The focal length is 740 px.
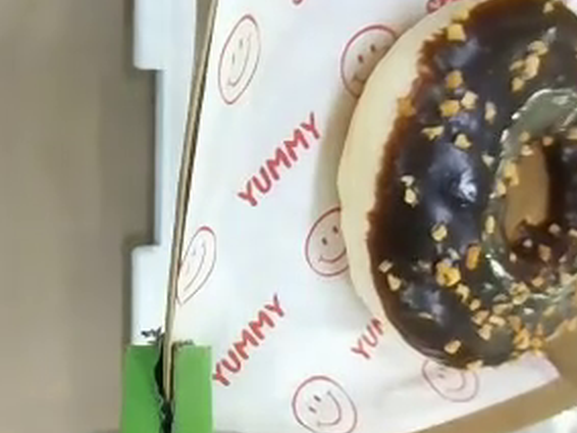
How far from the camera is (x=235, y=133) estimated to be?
0.502 feet

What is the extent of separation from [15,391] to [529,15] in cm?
36.3

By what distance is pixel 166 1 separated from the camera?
0.37 metres

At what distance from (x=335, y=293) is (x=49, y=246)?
26.5cm

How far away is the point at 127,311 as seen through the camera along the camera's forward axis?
42.9 cm

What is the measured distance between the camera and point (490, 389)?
0.21 meters

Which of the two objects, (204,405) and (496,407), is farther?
(496,407)

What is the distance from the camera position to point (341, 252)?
0.566ft

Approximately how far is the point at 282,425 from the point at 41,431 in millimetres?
299

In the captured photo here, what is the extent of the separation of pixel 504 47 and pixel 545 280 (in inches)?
2.09

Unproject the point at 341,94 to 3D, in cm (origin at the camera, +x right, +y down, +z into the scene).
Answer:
(1.2, -2.7, 16.4)

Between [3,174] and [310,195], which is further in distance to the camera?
[3,174]

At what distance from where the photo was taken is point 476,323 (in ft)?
0.52

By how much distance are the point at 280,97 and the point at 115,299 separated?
0.29m

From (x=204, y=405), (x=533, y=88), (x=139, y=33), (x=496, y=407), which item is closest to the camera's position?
(x=204, y=405)

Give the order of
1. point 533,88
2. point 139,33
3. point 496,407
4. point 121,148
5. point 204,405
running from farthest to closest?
point 121,148, point 139,33, point 496,407, point 533,88, point 204,405

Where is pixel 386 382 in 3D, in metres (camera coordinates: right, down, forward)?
(0.026, 0.043, 0.188)

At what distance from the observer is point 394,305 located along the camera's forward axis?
0.16 meters

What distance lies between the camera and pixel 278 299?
0.17 m

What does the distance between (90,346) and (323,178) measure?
0.979 ft

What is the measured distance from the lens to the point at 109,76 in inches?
15.43

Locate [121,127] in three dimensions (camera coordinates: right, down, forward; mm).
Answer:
(-93, -50, 402)
